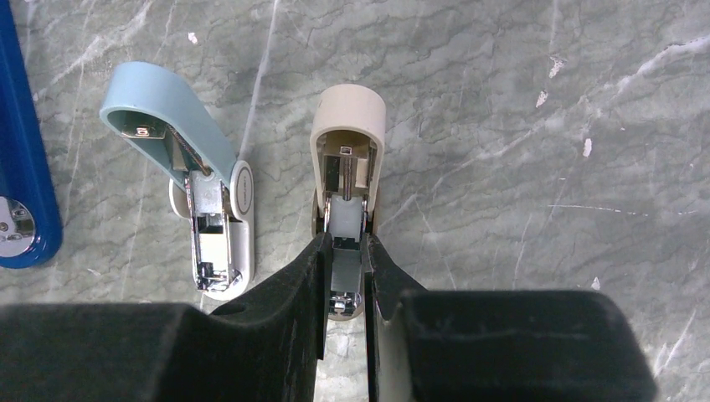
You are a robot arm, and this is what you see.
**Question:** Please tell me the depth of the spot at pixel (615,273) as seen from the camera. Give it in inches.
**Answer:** 7.0 inches

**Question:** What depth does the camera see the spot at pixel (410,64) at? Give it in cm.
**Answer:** 16.4 centimeters

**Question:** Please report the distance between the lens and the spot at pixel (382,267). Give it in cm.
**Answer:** 10.4 centimeters

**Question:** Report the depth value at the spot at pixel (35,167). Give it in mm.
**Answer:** 165 millimeters

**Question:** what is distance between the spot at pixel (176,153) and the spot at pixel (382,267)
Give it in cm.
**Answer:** 8.6 centimeters

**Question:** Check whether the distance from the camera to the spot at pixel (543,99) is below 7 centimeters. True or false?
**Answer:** false

